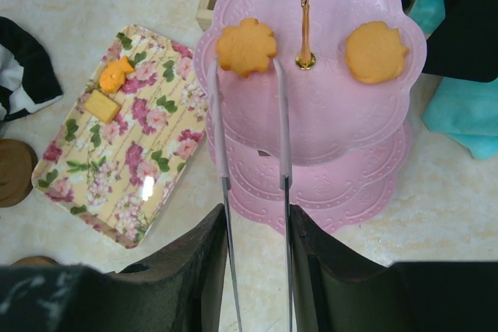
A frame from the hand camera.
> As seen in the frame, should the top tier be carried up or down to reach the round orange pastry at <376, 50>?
up
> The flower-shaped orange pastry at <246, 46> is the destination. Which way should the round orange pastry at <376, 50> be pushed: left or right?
left
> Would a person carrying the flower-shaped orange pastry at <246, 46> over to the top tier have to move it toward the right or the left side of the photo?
right
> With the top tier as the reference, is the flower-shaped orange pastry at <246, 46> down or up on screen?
up
